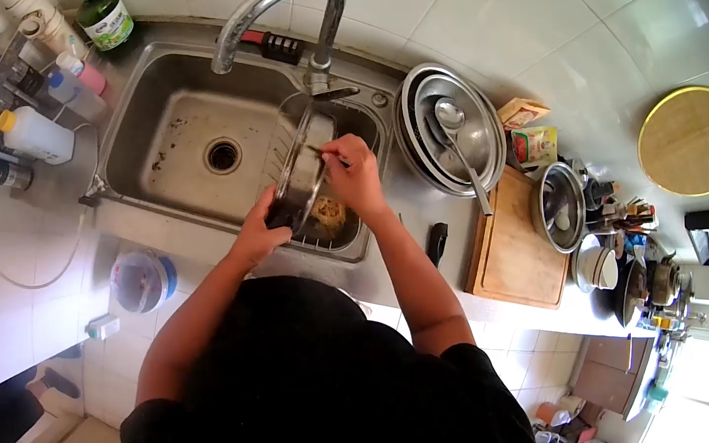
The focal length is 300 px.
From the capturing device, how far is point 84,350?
1078 millimetres

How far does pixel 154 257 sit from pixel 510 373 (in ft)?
7.682

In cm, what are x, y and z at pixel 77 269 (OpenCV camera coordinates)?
(-117.0, 19.4, 86.3)

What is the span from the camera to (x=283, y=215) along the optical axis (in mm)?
440

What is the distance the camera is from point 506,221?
703 mm

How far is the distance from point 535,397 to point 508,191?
2.207 meters

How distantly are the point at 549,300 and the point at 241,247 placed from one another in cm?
85.0

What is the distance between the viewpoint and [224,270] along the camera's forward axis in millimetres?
396

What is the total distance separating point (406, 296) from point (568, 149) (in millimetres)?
802

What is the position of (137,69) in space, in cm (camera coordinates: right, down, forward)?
(-51.9, -39.5, 52.9)

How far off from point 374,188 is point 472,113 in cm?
41.7

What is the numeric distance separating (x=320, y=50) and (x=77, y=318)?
1446 mm

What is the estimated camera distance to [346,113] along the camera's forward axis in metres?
0.853

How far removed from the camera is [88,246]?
0.942 meters

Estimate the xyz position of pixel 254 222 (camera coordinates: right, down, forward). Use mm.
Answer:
(-147, 1, 425)

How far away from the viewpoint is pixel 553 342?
1922mm

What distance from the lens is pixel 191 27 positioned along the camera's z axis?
59.3 cm

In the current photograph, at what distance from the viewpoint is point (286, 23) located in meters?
0.555
